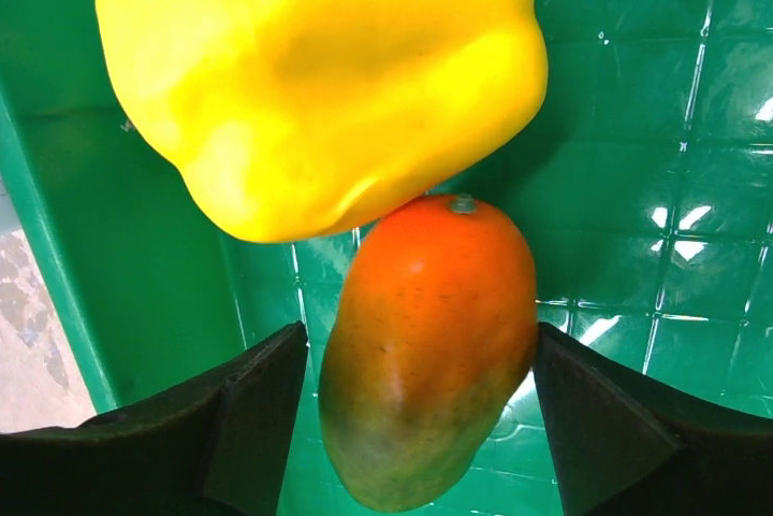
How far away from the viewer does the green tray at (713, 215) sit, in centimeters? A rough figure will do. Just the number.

14

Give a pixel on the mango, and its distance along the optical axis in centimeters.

(434, 409), 11 centimeters

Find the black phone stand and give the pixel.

Black phone stand not visible.

